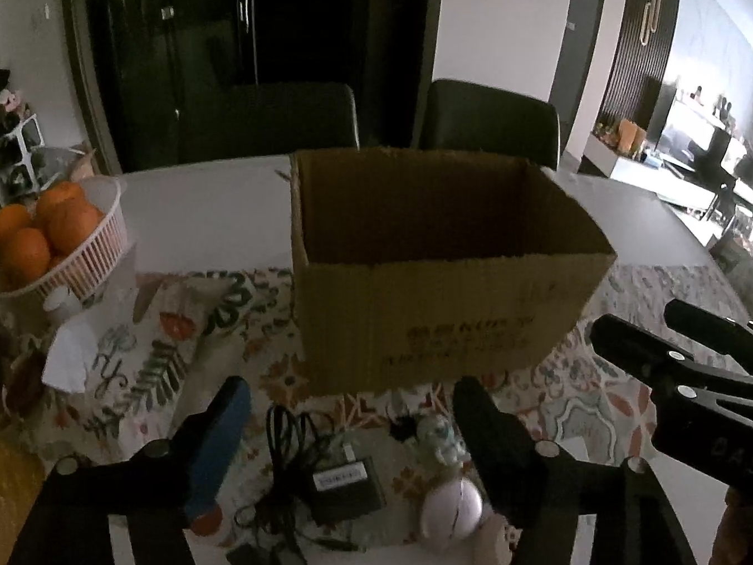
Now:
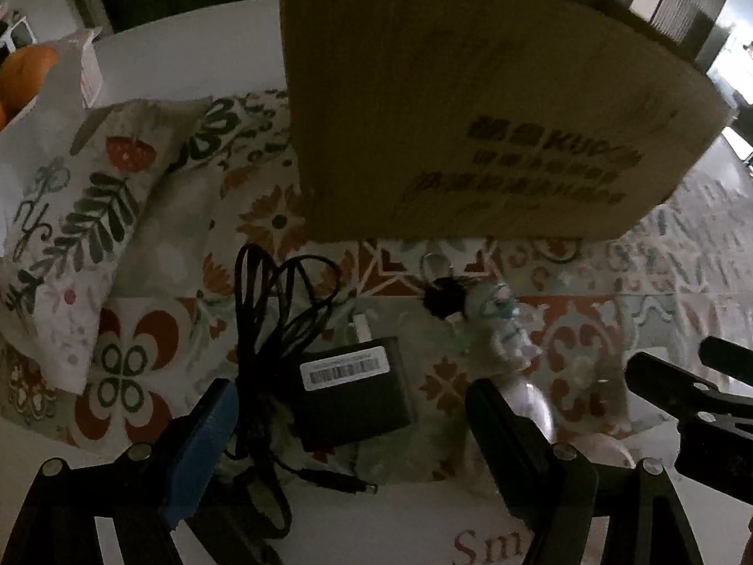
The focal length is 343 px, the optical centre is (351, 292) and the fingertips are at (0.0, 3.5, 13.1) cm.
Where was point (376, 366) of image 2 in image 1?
[359, 475]
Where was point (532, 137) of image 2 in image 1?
[448, 330]
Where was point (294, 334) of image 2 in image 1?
[306, 457]
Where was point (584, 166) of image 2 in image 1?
[491, 334]
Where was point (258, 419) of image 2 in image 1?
[287, 510]
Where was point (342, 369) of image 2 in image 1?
[339, 477]
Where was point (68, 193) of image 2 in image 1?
[137, 353]
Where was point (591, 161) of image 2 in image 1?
[495, 330]
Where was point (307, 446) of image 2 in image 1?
[318, 524]
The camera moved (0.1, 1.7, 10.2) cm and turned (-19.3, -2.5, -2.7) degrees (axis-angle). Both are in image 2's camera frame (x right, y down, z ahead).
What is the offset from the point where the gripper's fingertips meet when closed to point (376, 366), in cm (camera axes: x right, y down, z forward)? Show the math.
In image 1: (359, 475)
Lens distortion: too large to triangulate
Depth ~ 14.4 cm
Right of the camera = (x - centre x) * depth / focal length = (376 - 351) * 14.4 / 343 = 1.0 cm
Down from the camera = (y - centre y) * depth / focal length = (366 - 292) * 14.4 / 343 = 3.1 cm
Offset = (right, down, depth) - fingertips = (1.0, 3.1, 14.4) - (0.0, 3.5, 13.1) = (1.0, -0.4, 1.3) cm
Between the fingers? maybe
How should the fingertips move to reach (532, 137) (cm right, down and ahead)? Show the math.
In image 1: (448, 330)
Lens distortion: too large to triangulate
Depth ~ 11.5 cm
Right of the camera ~ 7.4 cm
Down from the camera ~ -6.3 cm
Offset = (right, down, depth) - fingertips = (7.4, -6.3, 11.5) - (0.0, 3.5, 13.1) = (7.4, -9.8, -1.6) cm
Between the fingers? no
